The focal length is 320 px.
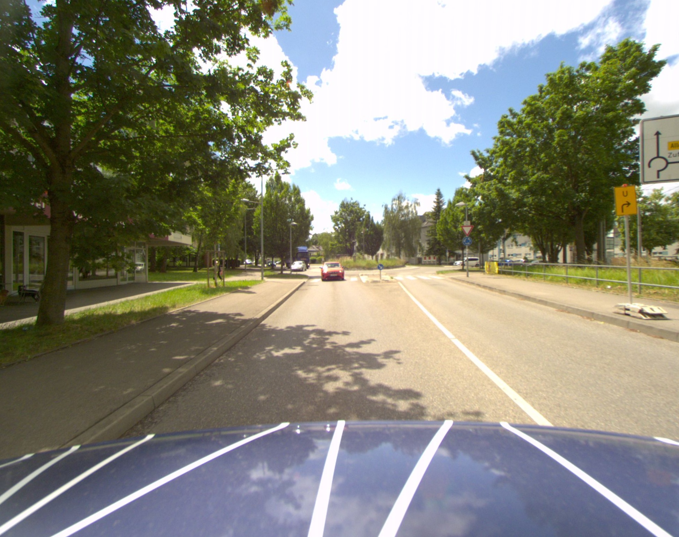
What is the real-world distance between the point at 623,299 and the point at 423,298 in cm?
630

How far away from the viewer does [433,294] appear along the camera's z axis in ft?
46.1

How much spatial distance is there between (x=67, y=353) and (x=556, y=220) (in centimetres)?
2668

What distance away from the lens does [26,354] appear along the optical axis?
5173mm

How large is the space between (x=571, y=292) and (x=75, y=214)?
49.0 ft

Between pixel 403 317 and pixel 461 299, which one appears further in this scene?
pixel 461 299

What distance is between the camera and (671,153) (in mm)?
7036

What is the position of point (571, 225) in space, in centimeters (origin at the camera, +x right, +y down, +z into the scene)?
(1639, -305, 2227)

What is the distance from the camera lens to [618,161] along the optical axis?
726 inches

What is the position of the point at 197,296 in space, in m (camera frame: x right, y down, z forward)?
(-5.80, 1.13, 13.03)

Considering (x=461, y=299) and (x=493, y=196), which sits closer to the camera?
(x=461, y=299)

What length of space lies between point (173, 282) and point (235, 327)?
19.0m

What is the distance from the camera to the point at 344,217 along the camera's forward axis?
257ft

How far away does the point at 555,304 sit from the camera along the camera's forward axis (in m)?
9.19

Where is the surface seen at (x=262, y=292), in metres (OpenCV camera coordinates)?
(-3.63, 1.13, 15.01)

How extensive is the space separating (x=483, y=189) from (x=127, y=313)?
23982 mm

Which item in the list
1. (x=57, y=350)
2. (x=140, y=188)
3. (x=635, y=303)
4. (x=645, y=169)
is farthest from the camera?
(x=635, y=303)

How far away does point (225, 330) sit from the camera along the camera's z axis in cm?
713

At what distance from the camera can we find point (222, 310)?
32.0 ft

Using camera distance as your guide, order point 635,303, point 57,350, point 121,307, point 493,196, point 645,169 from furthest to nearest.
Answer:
point 493,196 > point 121,307 > point 635,303 > point 645,169 > point 57,350

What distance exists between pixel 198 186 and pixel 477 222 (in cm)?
2128

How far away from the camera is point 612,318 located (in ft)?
23.2
